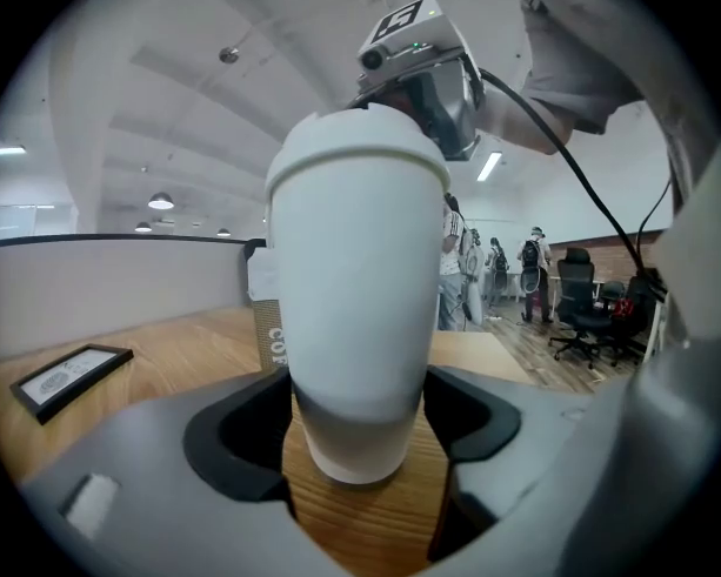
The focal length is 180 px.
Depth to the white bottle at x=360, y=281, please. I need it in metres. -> About 0.06 meters
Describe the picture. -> A fisheye view shows a gripper around a white lidded cup on a wooden table, with a small black frame to the left and people and office chairs in the background.
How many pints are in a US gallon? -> Eight pints.
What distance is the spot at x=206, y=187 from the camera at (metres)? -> About 3.85 meters
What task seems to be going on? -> A gripper seems to be picking up or placing a white cup on a wooden table.
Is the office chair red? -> No, it's black.
